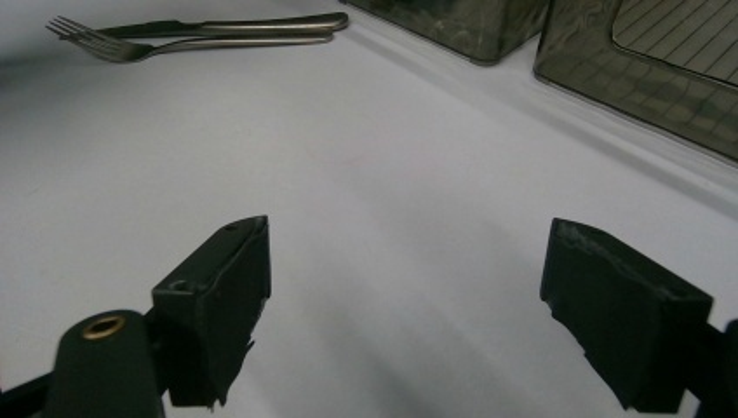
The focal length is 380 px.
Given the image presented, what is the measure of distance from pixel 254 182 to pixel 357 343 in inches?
3.77

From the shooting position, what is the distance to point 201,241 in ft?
0.547

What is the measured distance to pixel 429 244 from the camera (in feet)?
0.505

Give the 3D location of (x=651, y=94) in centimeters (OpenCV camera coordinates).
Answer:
(13.0, -5.2, 17.3)

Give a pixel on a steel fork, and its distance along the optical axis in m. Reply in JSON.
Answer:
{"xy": [187, 40], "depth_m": 0.272}

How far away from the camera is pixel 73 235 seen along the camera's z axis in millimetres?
176

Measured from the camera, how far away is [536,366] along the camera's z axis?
12.2 centimetres

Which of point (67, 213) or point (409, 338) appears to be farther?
point (67, 213)

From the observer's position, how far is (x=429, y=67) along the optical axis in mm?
229

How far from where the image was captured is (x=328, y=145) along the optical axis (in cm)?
19.6

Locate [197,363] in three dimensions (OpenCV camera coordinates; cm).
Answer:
(-2.9, 2.6, 6.5)

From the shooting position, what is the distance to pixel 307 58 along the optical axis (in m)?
0.249

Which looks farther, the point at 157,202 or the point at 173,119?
the point at 173,119

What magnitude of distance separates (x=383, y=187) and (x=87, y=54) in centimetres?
26.5

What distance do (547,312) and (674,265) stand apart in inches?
2.05

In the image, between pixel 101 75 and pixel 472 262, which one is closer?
pixel 472 262

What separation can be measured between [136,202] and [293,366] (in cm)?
11.9

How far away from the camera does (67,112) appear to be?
23.9cm
